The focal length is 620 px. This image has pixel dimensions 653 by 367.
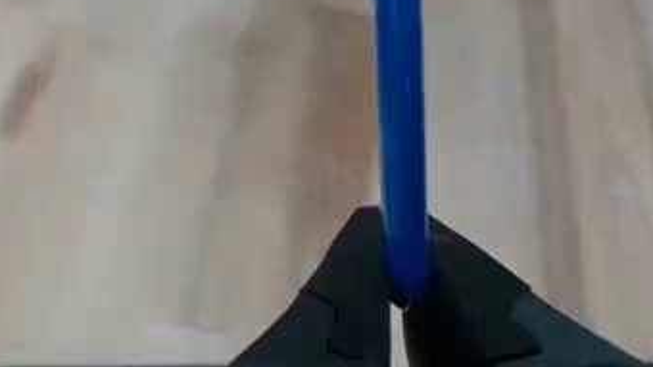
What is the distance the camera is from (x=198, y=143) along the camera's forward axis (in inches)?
9.55

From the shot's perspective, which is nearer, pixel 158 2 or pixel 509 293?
pixel 509 293

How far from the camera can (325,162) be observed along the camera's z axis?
0.817 feet

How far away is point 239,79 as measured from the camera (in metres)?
0.261

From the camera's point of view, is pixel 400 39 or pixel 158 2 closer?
pixel 400 39

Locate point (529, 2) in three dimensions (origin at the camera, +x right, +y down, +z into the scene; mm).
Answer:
(108, -96, 322)

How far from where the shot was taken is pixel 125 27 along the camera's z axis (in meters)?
0.264

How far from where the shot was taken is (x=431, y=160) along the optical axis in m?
0.259

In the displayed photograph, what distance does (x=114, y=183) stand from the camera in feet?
0.746

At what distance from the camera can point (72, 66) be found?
0.816 feet

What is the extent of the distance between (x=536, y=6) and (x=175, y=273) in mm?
230

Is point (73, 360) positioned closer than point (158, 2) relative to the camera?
Yes

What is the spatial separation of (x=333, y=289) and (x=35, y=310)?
0.159 metres

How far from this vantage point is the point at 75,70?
0.815ft

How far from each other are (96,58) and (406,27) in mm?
211

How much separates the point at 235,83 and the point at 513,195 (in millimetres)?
125

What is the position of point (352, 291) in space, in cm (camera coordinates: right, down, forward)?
(0.3, 1.3, 7.5)

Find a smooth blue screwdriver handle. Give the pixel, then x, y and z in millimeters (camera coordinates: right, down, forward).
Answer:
(394,18), at (8, -19, 71)
